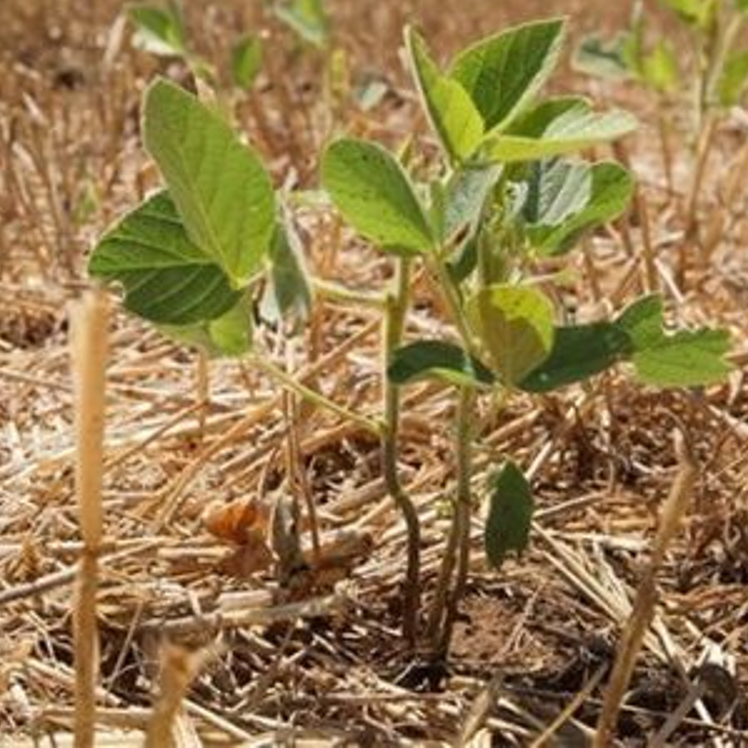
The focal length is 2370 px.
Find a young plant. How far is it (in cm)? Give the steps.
Location: (431, 241)
Edges: (151, 196), (721, 351)
Size in the image = sqrt((721 - 151)^2 + (351 - 196)^2) = 591 px
Actual size ≈ 17.1 cm
Depth = focal length * actual size / size in the image = 2370 * 17.1 / 591 = 68.6 cm
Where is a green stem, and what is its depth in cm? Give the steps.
Location: (391, 444)
Edges: (401, 258), (411, 644)
Size in the image = sqrt((411 - 401)^2 + (644 - 258)^2) = 386 px
Actual size ≈ 11.6 cm
Depth = focal length * actual size / size in the image = 2370 * 11.6 / 386 = 71.2 cm
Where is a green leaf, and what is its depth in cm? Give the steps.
Location: (211, 178)
Edges: (158, 81), (258, 268)
Size in the image = sqrt((258 - 158)^2 + (268 - 81)^2) = 212 px
Actual size ≈ 5.9 cm
Depth = focal length * actual size / size in the image = 2370 * 5.9 / 212 = 66.0 cm
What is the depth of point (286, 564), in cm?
78.0
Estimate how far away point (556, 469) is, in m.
0.894
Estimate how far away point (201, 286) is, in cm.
68.6
